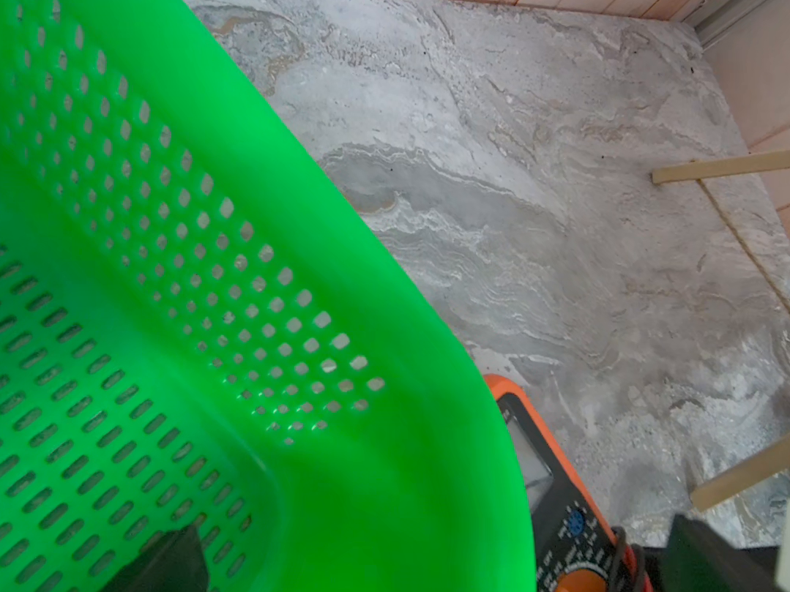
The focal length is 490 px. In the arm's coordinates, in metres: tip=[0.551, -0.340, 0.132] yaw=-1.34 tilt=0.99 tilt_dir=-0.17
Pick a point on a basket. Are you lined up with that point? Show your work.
Basket: at (88, 332)
Going straight down, the gripper lands at: (285, 521)
Error right in the image ≈ -0.072 m
Error up in the image ≈ 0.055 m
Image right, in the arm's axes = (cos(yaw), sin(yaw)) = (cos(-1.34), sin(-1.34)) = (0.229, -0.973)
Image up, in the arm's axes = (-sin(yaw), cos(yaw)) = (0.973, 0.229)
Move = error right × image right + error up × image up = -0.072 × (0.229, -0.973) + 0.055 × (0.973, 0.229) = (0.037, 0.083) m
Target = tip + move = (0.551, -0.340) + (0.037, 0.083) = (0.588, -0.257) m
Length of the move = √(0.037² + 0.083²) = 0.091 m
Lined up (within 0.02 m)? 0.091 ≥ 0.02, so no
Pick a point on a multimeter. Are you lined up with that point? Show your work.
Multimeter: at (575, 570)
Going straight down, the gripper lands at: (285, 521)
Error right in the image ≈ 0.127 m
Error up in the image ≈ -0.021 m
Image right, in the arm's axes = (cos(yaw), sin(yaw)) = (cos(-1.34), sin(-1.34)) = (0.229, -0.973)
Image up, in the arm's axes = (-sin(yaw), cos(yaw)) = (0.973, 0.229)
Move = error right × image right + error up × image up = 0.127 × (0.229, -0.973) + (-0.021) × (0.973, 0.229) = (0.009, -0.128) m
Target = tip + move = (0.551, -0.340) + (0.009, -0.128) = (0.560, -0.468) m
Length of the move = √(0.009² + (-0.128)²) = 0.128 m
Lined up (within 0.02 m)? 0.128 ≥ 0.02, so no
